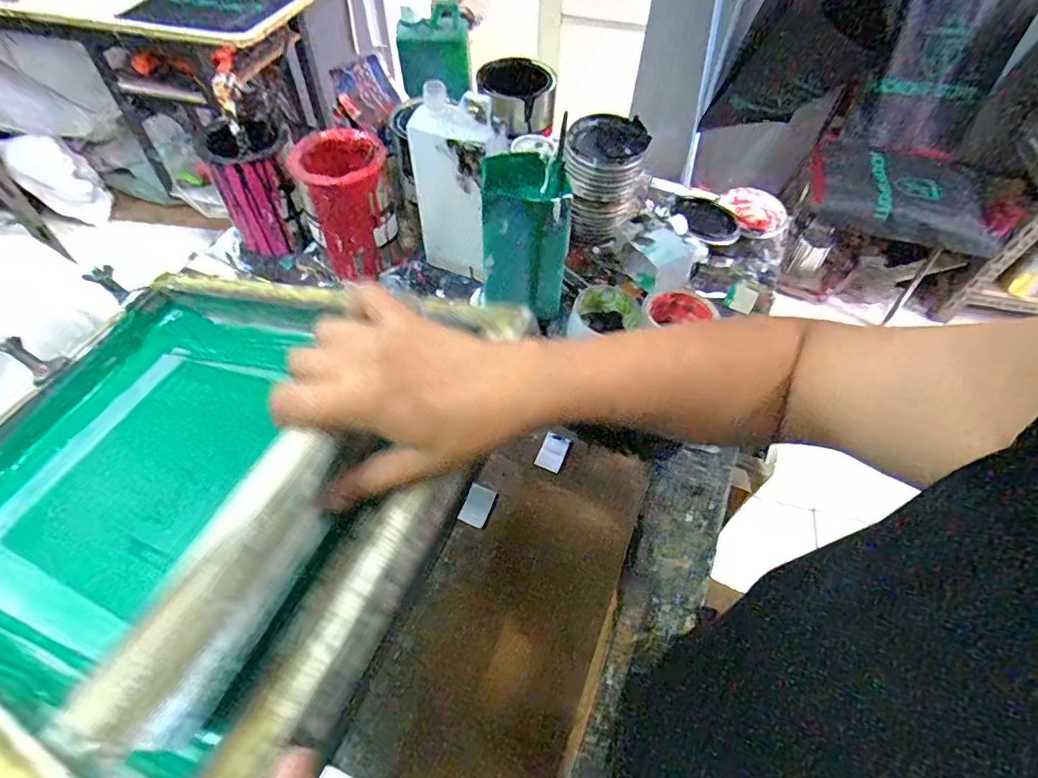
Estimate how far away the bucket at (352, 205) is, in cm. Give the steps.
Edges: (318, 130), (376, 278)
Actual size ≈ 20.3 cm
Size in pixels = √((376 - 318)² + (278 - 130)²) = 159 px
Focal length ≈ 520 px
Distance = focal length × actual size / size in pixels = 520 × 20.3 / 159 = 66.4 cm
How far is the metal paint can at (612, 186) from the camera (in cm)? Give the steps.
Edges: (611, 114), (595, 244)
Actual size ≈ 17.2 cm
Size in pixels = √((611 - 595)² + (244 - 114)²) = 131 px
Distance = focal length × actual size / size in pixels = 520 × 17.2 / 131 = 68.3 cm
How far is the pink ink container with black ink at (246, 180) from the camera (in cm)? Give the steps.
Edges: (245, 120), (267, 257)
Actual size ≈ 18.5 cm
Size in pixels = √((267 - 245)² + (257 - 120)²) = 139 px
Distance = focal length × actual size / size in pixels = 520 × 18.5 / 139 = 69.2 cm
